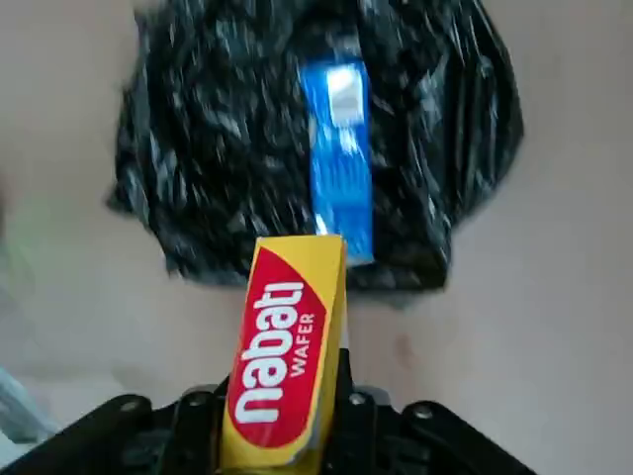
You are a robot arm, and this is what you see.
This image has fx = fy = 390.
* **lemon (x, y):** lemon not visible
* **can see the yellow Nabati wafer pack:** yes
